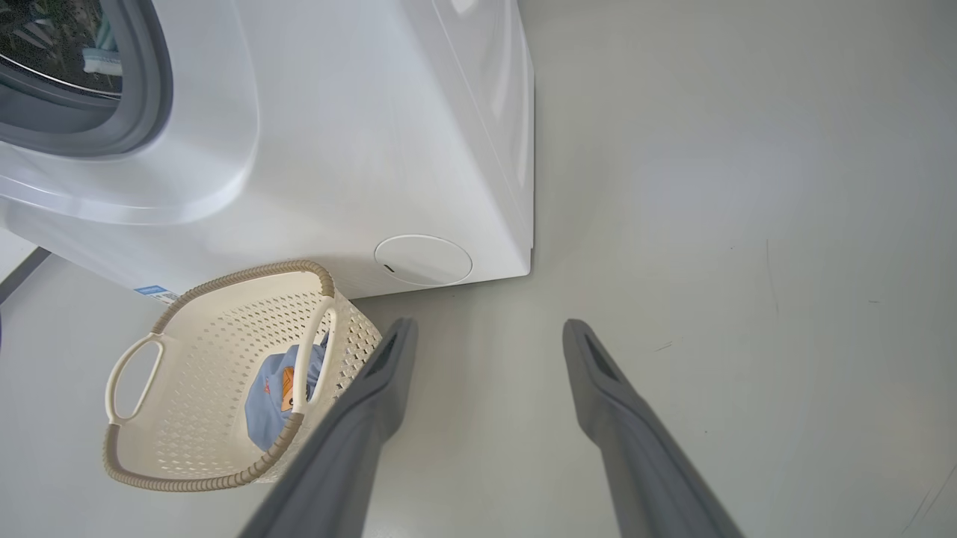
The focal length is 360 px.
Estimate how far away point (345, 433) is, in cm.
6.4
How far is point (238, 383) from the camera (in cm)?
52.2
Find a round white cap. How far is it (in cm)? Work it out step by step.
Pixel: (422, 259)
Endpoints: (374, 252), (472, 268)
Size in the image = sqrt((472 - 374)^2 + (268 - 252)^2) = 99 px
Real size: about 11.3 cm
Depth = focal length * real size / size in the image = 360 * 11.3 / 99 = 41.1 cm
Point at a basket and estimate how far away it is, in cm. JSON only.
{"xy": [194, 373], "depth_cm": 47.6}
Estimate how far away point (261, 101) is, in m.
0.24
